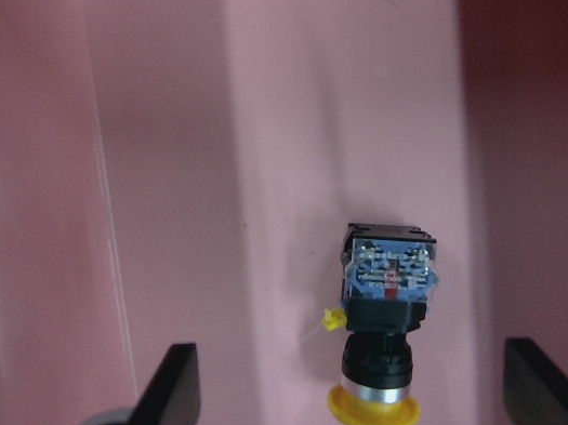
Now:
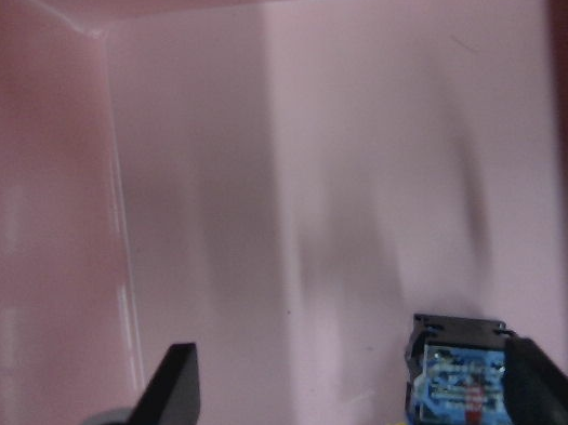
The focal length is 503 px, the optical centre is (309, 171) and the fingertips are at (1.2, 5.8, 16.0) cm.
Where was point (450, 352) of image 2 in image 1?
[373, 242]
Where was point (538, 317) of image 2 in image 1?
[446, 225]
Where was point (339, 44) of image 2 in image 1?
out of view
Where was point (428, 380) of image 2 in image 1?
[356, 266]
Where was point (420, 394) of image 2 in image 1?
[349, 278]
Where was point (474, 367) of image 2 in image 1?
[391, 254]
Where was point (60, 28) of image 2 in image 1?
out of view
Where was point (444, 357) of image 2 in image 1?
[368, 248]
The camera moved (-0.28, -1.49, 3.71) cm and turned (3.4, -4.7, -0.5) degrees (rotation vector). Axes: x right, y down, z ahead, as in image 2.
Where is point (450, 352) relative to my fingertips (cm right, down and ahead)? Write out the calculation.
Same point in image 1: (373, 242)
Lens distortion: small
Without the rotation = (373, 242) rotated by (-3.4, 4.7, 0.5) degrees = (416, 275)
Parallax in y = 275 − 352 = -77 px
Pixels from centre = 275 − 171 = 104 px
Depth = (focal length × move down − pixels from centre × move ahead) ÷ parallax = (503 × (-1.49) − 104 × 3.71) ÷ (-77) = (-749.47 − 385.84) ÷ (-77) = -1135.31 ÷ (-77) = 14.7 cm
Right of the camera = (x − centre x) × depth ÷ focal length = (450 − 309) × 14.7 ÷ 503 = 4.1 cm
Down from the camera = (y − centre y) × depth ÷ focal length = (352 − 171) × 14.7 ÷ 503 = 5.3 cm
Offset = (right, down, depth) − fingertips = (4.1, 5.3, 14.7) − (1.2, 5.8, 16.0) = (2.9, -0.5, -1.3) cm
Would the fingertips close on that exact spot? maybe
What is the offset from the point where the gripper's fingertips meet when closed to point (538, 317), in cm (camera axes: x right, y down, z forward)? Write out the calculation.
Same point in image 1: (446, 225)
Lens distortion: small
Without the rotation = (446, 225) rotated by (-3.4, 4.7, 0.5) degrees = (492, 259)
Parallax in y = 259 − 317 = -58 px
Pixels from centre = 259 − 171 = 88 px
Depth = (focal length × move down − pixels from centre × move ahead) ÷ parallax = (503 × (-1.49) − 88 × 3.71) ÷ (-58) = (-749.47 − 326.48) ÷ (-58) = -1075.95 ÷ (-58) = 18.6 cm
Right of the camera = (x − centre x) × depth ÷ focal length = (538 − 309) × 18.6 ÷ 503 = 8.5 cm
Down from the camera = (y − centre y) × depth ÷ focal length = (317 − 171) × 18.6 ÷ 503 = 5.4 cm
Offset = (right, down, depth) − fingertips = (8.5, 5.4, 18.6) − (1.2, 5.8, 16.0) = (7.3, -0.4, 2.6) cm
Would the fingertips close on that exact spot? no
